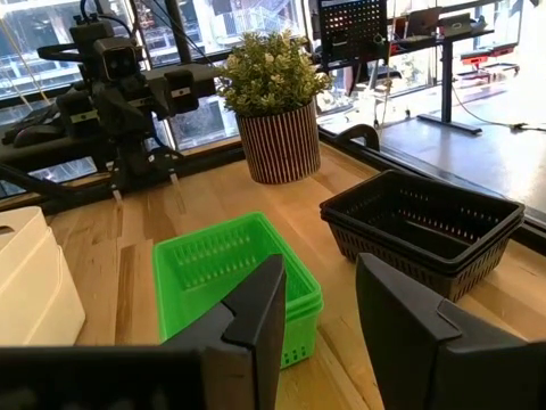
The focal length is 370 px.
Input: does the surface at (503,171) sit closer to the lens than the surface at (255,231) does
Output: no
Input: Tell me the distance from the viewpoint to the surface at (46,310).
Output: approx. 32.1 cm
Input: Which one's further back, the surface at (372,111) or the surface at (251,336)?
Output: the surface at (372,111)
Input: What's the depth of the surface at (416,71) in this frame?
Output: approx. 365.6 cm
